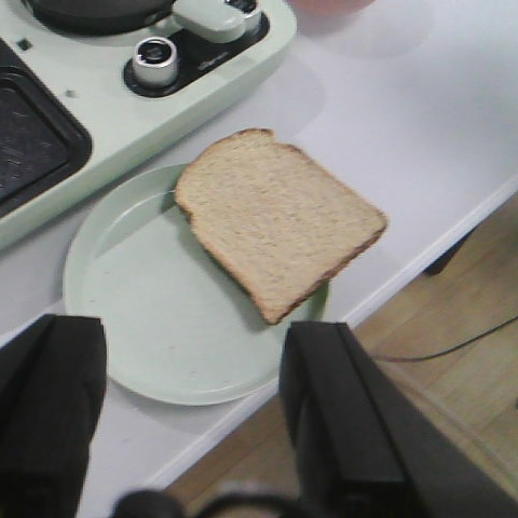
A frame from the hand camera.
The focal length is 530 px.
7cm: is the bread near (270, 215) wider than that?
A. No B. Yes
B.
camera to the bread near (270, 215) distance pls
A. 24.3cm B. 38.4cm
B.
